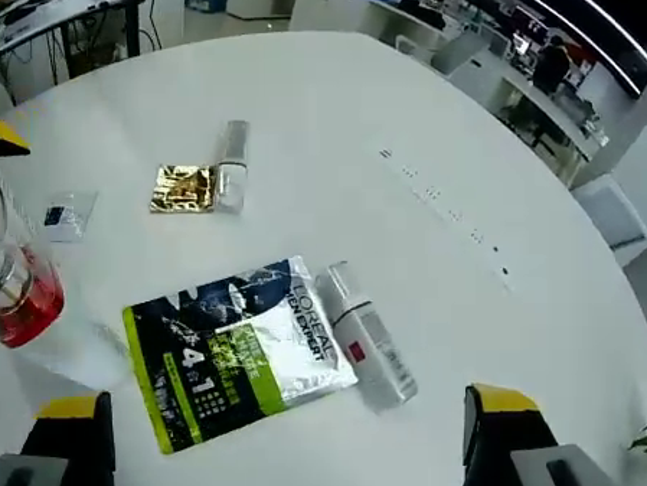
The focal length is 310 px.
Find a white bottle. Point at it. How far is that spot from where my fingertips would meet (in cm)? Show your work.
Where the fingertips would meet: at (313, 383), depth ≈ 12.8 cm
White bottle: at (386, 387), depth ≈ 20.3 cm
Ahead = object depth − fingertip depth = 20.3 − 12.8 = 7.5 cm
Right of the fingertips ≈ 6.2 cm
Down from the fingertips ≈ 3.9 cm
Total distance = √(ahead² + right² + down²) = √(7.5² + 6.2² + 3.9²) = 10.5 cm
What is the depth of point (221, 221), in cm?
28.0
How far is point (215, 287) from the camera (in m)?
0.241
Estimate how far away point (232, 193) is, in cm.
27.1
